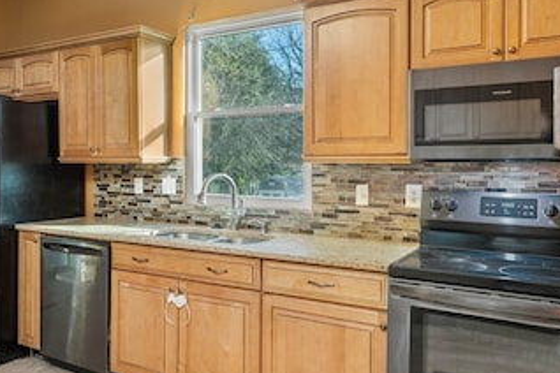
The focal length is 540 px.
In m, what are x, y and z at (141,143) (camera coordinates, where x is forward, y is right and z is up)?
(3.31, -0.87, 0.27)

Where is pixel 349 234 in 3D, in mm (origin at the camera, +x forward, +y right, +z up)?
(2957, 363, -256)

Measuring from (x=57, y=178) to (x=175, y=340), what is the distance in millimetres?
1591

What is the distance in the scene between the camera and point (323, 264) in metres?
2.38

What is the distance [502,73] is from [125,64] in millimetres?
2152

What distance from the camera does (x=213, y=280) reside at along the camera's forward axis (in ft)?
8.75

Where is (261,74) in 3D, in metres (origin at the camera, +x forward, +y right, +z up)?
(3.34, -0.12, 0.70)

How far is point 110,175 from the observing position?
3.81 meters

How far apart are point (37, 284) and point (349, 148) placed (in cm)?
215

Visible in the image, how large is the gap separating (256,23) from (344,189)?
117 cm

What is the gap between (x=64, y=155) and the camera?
3.57 m

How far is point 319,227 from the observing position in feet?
10.0

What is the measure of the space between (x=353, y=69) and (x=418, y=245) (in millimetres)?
910

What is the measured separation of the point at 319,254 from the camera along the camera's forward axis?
2.46 m

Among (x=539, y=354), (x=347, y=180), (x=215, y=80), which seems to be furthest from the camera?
(x=215, y=80)

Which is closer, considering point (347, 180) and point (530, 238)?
point (530, 238)

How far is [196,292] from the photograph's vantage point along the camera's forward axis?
273cm

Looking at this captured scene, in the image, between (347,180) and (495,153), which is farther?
(347,180)

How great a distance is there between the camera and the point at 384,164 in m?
2.84

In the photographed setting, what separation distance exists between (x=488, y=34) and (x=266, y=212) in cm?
153

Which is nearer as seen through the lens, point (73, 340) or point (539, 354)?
point (539, 354)

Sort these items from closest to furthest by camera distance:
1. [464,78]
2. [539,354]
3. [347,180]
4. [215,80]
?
[539,354]
[464,78]
[347,180]
[215,80]

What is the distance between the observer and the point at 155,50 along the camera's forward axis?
3.41 metres
